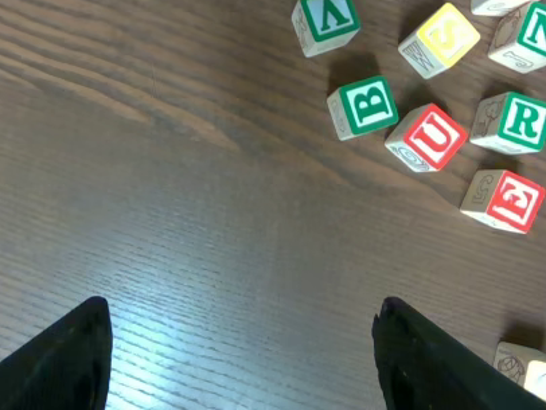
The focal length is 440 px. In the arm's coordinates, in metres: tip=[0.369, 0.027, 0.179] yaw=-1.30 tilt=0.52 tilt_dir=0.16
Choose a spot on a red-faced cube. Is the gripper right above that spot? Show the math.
Red-faced cube: at (426, 140)
Where the gripper would land: (220, 239)
Gap right in the picture: about 0.121 m
Gap up in the picture: about 0.062 m
Picture right, in the arm's axes = (cos(yaw), sin(yaw)) = (cos(-1.30), sin(-1.30)) = (0.267, -0.964)
Picture up, in the arm's axes = (-sin(yaw), cos(yaw)) = (0.964, 0.267)
Move = gap right * picture right + gap up * picture up = 0.121 * (0.267, -0.964) + 0.062 * (0.964, 0.267) = (0.092, -0.100) m
Target = tip + move = (0.369, 0.027) + (0.092, -0.100) = (0.461, -0.073) m
Length of the move = sqrt(0.092^2 + (-0.100)^2) = 0.136 m
Lined up (within 0.02 m)? 0.136 >= 0.02, so no
